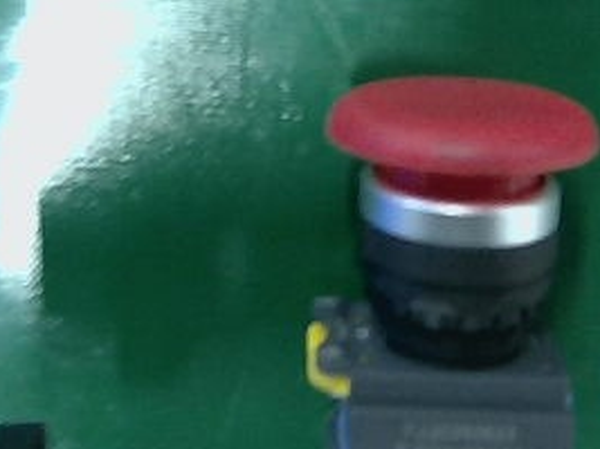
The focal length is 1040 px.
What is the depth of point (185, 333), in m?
0.179
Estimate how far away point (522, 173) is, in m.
0.161
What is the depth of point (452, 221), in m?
0.160
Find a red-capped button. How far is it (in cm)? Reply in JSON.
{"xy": [446, 138], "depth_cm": 16.1}
